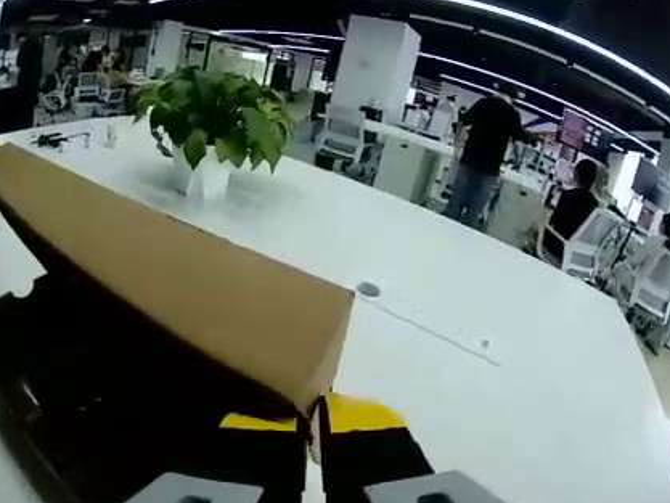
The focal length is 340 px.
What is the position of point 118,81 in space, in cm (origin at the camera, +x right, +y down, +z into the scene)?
(-360.2, -289.0, 431.9)

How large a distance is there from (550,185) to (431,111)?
314.9 cm

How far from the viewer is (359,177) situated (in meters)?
3.570

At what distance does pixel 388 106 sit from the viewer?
17.161 feet

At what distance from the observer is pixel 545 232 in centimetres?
223.7

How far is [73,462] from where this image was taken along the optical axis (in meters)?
0.176

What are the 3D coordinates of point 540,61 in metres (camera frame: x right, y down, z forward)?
(3.476, -3.073, 4.194)

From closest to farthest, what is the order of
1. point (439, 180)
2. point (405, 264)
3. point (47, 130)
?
point (405, 264) → point (47, 130) → point (439, 180)

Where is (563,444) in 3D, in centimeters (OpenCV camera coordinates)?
(30.9, 25.4, 31.9)

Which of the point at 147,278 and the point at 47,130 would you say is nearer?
the point at 147,278

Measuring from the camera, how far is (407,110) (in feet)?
17.983

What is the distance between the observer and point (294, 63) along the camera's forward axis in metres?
5.627

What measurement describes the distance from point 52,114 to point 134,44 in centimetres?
231.5

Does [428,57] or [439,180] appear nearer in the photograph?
[439,180]

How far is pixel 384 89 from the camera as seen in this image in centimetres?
512.3

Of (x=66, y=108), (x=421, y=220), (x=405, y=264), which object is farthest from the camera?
(x=66, y=108)

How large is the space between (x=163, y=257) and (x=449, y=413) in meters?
0.368

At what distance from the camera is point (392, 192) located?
10.808 feet

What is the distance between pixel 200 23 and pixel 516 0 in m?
5.885

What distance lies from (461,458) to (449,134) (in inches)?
223.66

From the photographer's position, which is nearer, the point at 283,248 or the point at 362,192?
the point at 283,248

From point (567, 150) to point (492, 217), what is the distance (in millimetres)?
1121

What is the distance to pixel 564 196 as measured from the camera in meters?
2.145
